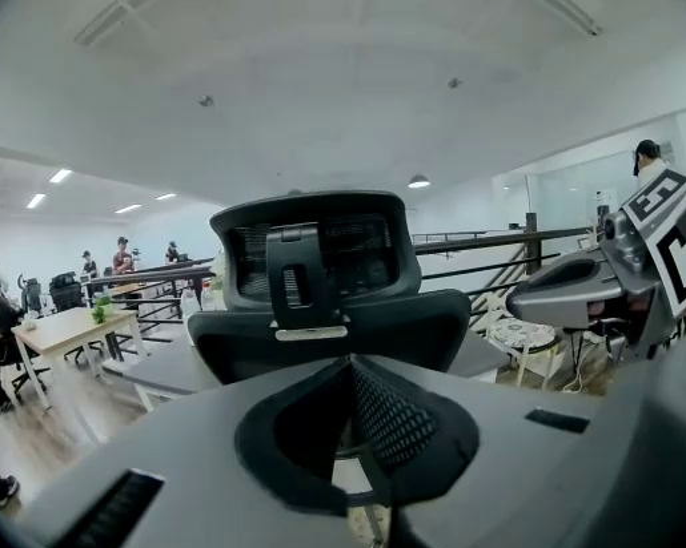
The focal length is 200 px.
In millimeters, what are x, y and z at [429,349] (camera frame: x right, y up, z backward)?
(149, -134, -325)

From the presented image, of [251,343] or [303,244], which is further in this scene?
[251,343]

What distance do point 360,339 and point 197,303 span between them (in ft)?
2.53

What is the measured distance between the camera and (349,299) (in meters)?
0.29

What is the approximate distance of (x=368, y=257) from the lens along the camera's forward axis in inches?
11.52

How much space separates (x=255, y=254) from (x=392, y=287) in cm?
21.9

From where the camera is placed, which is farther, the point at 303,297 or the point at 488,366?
the point at 488,366

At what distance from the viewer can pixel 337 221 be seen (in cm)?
24.6

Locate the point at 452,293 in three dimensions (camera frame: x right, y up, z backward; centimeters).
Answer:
(17.0, -3.3, -29.0)

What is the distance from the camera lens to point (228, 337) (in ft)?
1.00

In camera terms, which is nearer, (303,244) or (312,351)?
(303,244)

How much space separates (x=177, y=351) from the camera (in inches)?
25.42

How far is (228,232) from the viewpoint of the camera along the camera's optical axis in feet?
0.90

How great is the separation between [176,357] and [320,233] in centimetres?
79.2

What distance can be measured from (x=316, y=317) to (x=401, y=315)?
0.13 meters

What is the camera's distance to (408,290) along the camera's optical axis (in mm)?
302

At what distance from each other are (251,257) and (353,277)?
6.50 inches

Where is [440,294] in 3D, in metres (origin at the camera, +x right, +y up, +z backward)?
(0.148, -0.034, -0.289)

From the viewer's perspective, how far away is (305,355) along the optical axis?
0.33m

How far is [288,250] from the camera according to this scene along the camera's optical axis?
0.691 ft

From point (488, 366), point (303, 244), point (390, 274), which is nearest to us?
point (303, 244)

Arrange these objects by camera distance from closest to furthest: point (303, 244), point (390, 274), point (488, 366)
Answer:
point (303, 244)
point (390, 274)
point (488, 366)

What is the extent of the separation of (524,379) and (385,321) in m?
1.63
